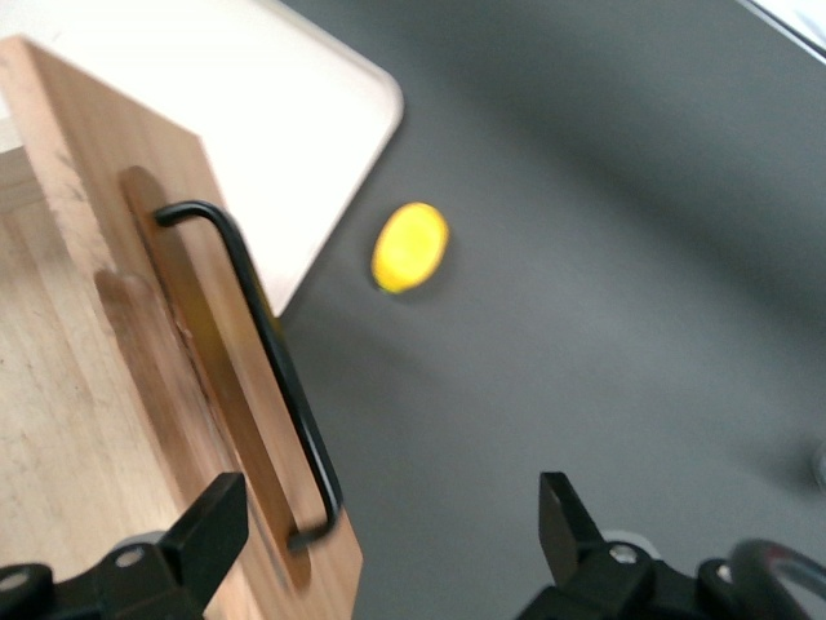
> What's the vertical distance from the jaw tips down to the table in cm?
33.4 cm
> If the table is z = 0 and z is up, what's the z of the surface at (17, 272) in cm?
20.9 cm
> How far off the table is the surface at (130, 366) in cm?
30.8 cm
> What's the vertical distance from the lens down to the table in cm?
48.0 cm
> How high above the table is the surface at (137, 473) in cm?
20.9 cm
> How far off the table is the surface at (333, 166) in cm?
0.0 cm
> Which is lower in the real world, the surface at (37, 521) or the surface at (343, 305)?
The surface at (343, 305)
